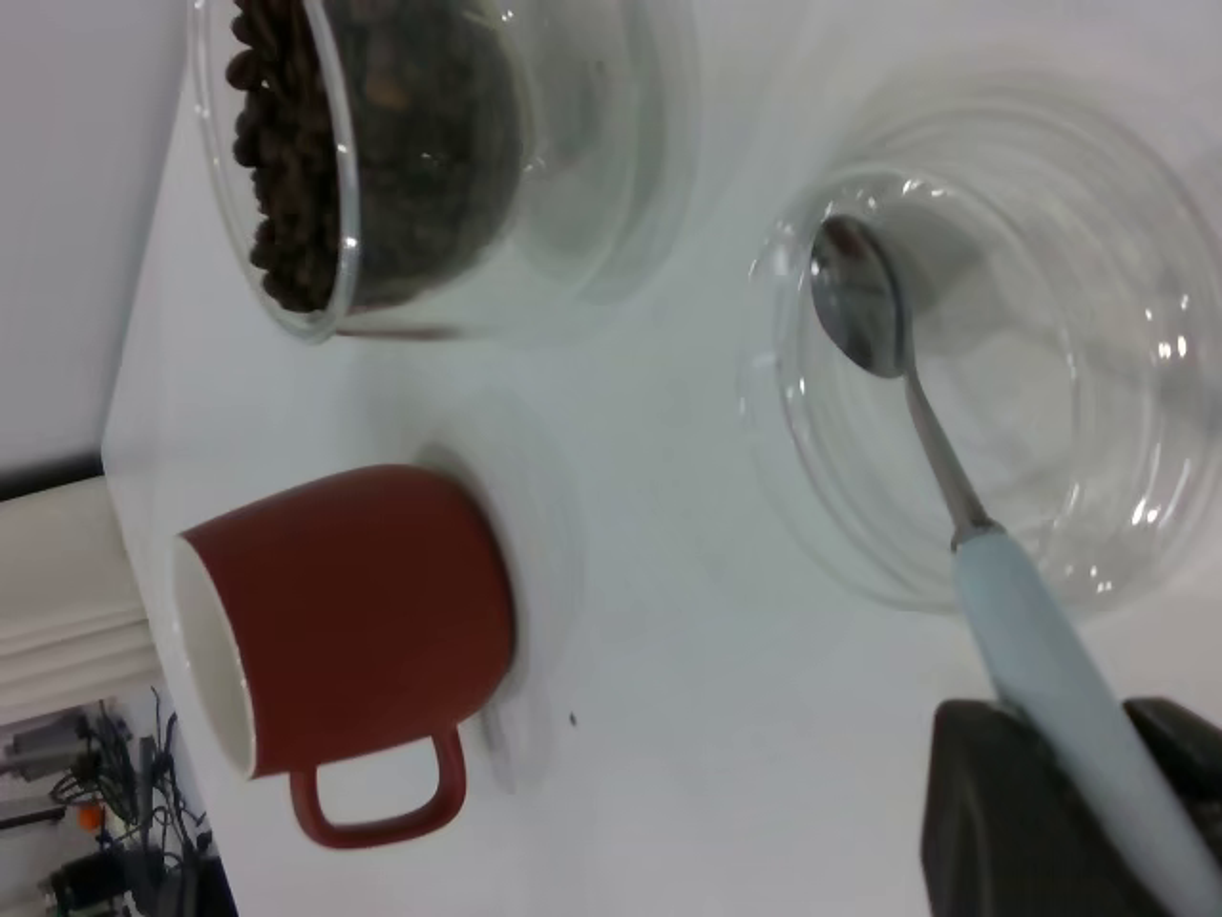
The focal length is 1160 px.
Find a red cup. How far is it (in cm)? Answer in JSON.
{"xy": [346, 602], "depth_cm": 34.2}
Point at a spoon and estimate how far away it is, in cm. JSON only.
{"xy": [1037, 660], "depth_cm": 12.0}
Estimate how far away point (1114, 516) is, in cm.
18.5
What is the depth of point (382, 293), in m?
0.23
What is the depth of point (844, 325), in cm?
21.0
